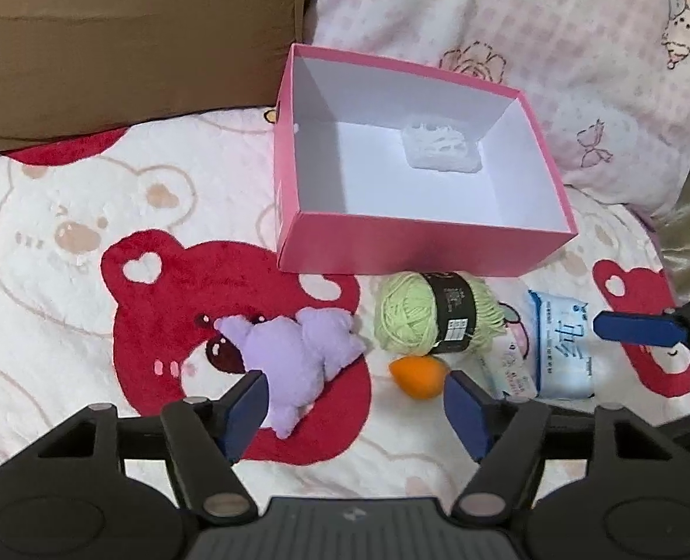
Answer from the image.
Depth of the spot at pixel (43, 240) from the viewer? Tell me briefly.

35.4 cm, roughly.

I need to know which of the spot at pixel (430, 237) and the spot at pixel (631, 225) is farther from the camera. Answer in a sentence.

The spot at pixel (631, 225), it's more distant.

How far back from the lens is the spot at pixel (569, 246)? Answer in a sentence.

The camera is 53.4 cm from the spot at pixel (569, 246).

Distance of the spot at pixel (132, 338) from camera < 46 cm?

Yes

